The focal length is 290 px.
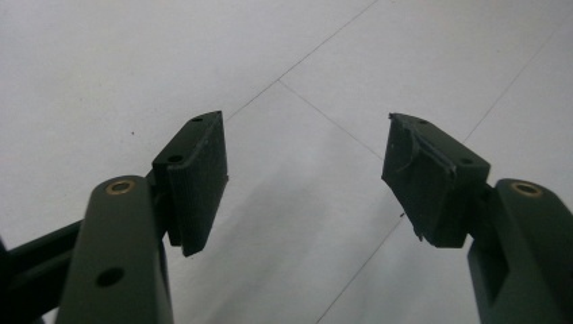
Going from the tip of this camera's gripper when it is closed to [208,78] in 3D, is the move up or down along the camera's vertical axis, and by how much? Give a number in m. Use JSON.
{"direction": "up", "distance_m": 0.041}

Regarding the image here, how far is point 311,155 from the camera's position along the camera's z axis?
0.139 m

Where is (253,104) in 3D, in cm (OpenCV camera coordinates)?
(-1.7, -3.0, 15.3)

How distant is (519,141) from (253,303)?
0.142 metres

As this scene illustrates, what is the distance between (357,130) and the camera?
14.4 cm

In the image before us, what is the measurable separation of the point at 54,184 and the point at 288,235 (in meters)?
0.111

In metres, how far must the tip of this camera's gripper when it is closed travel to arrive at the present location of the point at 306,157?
0.031

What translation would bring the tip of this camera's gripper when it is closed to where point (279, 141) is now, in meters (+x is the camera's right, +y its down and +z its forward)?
(-0.008, -0.006, 0.035)

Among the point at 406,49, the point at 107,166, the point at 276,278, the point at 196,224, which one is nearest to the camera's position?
the point at 196,224

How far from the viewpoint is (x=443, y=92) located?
152 mm

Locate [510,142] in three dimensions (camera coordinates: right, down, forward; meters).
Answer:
(0.106, -0.009, 0.138)

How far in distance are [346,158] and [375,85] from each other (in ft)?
0.154

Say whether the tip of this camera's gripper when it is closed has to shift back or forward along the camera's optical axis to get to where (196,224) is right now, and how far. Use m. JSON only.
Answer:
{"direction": "back", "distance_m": 0.028}

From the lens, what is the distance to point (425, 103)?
0.491 feet

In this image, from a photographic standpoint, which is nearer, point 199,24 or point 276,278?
point 276,278

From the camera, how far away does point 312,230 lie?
0.124m

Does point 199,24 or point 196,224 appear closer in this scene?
point 196,224

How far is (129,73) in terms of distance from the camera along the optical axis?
164 mm

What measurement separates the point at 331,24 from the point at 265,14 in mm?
42

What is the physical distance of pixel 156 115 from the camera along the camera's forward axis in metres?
0.151

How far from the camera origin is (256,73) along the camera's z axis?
162mm

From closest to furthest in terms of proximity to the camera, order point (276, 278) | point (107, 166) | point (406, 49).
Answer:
point (276, 278) < point (107, 166) < point (406, 49)

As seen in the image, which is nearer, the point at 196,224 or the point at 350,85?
the point at 196,224

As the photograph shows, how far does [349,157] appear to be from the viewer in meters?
0.138

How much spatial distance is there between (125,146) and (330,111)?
0.339 ft

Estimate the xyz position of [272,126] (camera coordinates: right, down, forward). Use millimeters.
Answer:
(-7, -18, 147)

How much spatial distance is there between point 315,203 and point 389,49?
102mm
